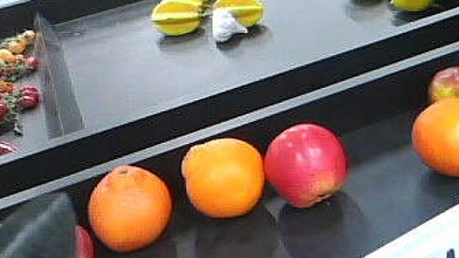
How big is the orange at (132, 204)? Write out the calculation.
Real span ≈ 8.8 cm
Endpoints: (99, 238), (158, 179)
Apparent span = sqrt((158 - 99)^2 + (238 - 179)^2) = 83 px
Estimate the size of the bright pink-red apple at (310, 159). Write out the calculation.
Real span ≈ 9.2 cm
Endpoints: (274, 189), (338, 138)
Apparent span = sqrt((338 - 274)^2 + (189 - 138)^2) = 82 px
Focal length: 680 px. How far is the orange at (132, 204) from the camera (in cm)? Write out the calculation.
Depth = focal length * real span / apparent span = 680 * 8.8 / 83 = 72.1 cm
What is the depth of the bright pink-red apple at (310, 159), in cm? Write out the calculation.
Depth = focal length * real span / apparent span = 680 * 9.2 / 82 = 76.3 cm
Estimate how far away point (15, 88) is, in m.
1.187
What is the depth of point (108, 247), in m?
0.788
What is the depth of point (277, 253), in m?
0.732
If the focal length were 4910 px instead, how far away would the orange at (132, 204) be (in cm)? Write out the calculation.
Depth = focal length * real span / apparent span = 4910 * 8.8 / 83 = 520.6 cm
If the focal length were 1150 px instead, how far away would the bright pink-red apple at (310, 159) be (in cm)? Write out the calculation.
Depth = focal length * real span / apparent span = 1150 * 9.2 / 82 = 129.0 cm
